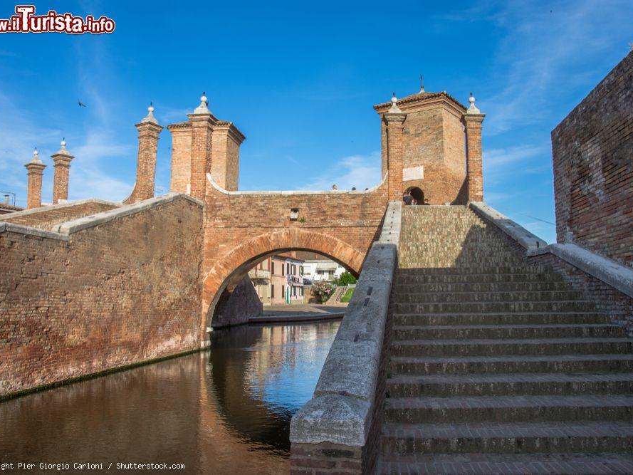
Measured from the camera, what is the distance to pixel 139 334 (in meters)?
11.0

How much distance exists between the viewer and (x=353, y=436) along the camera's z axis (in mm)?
2491

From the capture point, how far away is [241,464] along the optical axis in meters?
4.92

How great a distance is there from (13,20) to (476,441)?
11663 millimetres

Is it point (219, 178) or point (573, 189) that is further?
point (219, 178)

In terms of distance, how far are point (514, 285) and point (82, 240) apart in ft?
27.3

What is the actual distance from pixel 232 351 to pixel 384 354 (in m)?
10.5

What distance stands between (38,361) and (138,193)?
7282 mm

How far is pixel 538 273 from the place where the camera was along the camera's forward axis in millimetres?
6884

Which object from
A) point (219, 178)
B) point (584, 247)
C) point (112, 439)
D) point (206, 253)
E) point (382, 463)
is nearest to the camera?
point (382, 463)

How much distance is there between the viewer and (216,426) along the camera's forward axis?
6294mm

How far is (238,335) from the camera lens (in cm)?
1894

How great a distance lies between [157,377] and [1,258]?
3.97 meters

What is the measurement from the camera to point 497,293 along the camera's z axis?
622 centimetres

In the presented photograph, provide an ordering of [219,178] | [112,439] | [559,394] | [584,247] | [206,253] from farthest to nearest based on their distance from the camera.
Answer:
[219,178]
[206,253]
[584,247]
[112,439]
[559,394]

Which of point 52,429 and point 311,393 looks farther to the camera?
point 311,393

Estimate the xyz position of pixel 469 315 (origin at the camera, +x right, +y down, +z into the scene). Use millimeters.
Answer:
(1966, 996, 5593)

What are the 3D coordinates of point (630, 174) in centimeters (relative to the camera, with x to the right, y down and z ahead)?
(451, -91, 621)

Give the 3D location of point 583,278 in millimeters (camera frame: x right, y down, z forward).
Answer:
(3759, 571, 6102)

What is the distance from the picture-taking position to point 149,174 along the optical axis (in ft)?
47.5

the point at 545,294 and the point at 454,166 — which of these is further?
the point at 454,166

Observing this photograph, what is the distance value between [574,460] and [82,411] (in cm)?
681

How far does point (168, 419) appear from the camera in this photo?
6602 mm
